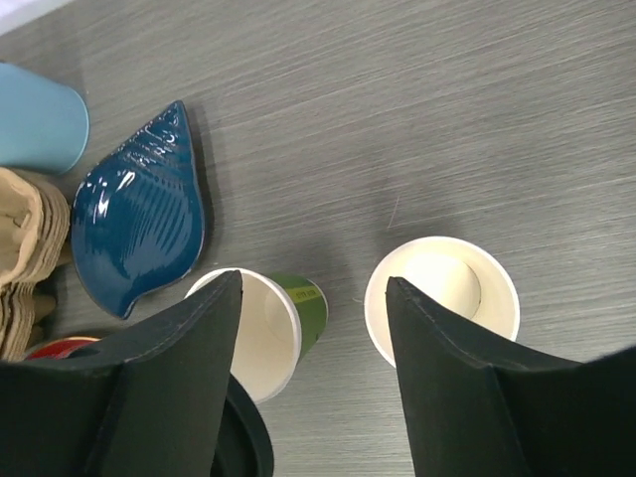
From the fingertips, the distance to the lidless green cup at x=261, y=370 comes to 5.8 in.
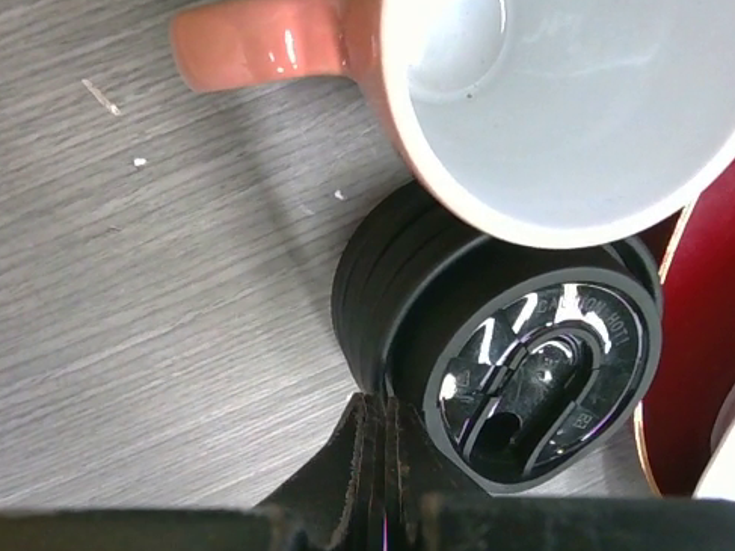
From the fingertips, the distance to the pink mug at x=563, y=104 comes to 3.3 in.
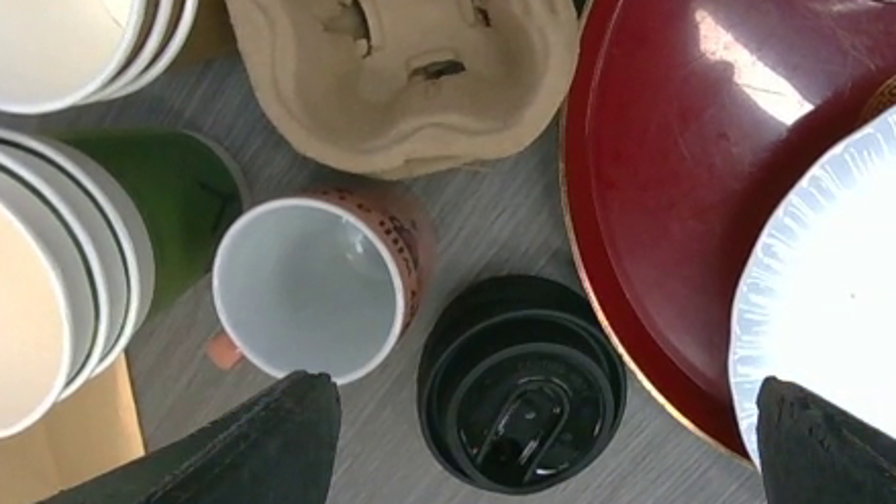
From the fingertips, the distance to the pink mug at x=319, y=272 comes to 6.7 in.
